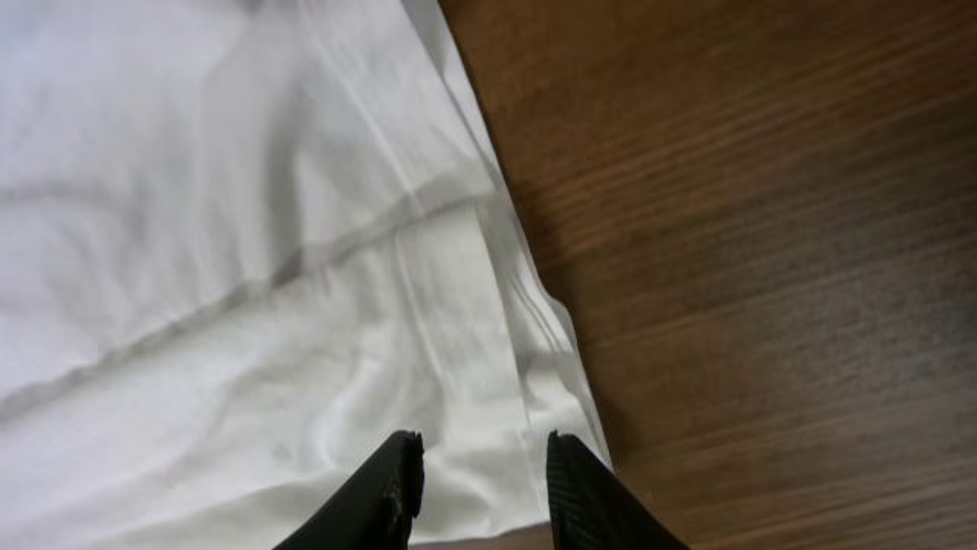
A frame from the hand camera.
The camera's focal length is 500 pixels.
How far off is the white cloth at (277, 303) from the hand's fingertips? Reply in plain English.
4.3 in from the fingertips.
